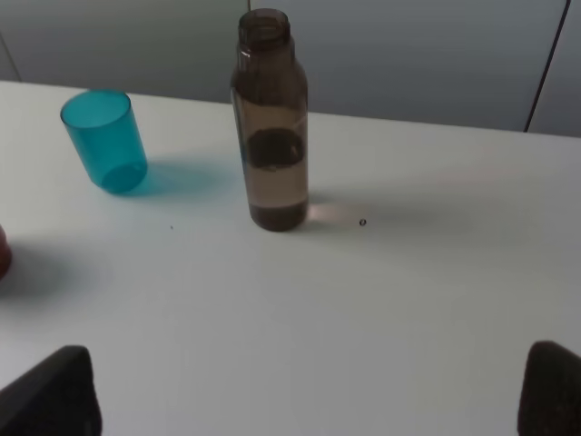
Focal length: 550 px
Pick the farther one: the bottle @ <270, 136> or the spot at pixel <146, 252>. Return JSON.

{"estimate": "spot at pixel <146, 252>"}

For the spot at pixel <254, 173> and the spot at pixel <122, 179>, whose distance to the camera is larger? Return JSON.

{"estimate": "spot at pixel <122, 179>"}

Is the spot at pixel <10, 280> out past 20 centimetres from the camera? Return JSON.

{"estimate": true}

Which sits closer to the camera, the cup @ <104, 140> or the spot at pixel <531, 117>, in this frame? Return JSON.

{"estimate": "cup @ <104, 140>"}

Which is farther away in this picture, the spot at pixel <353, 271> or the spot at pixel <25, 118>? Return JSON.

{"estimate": "spot at pixel <25, 118>"}

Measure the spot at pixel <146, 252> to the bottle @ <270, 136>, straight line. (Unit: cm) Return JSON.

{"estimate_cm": 17.6}

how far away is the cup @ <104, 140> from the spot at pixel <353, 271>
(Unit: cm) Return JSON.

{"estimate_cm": 25.9}

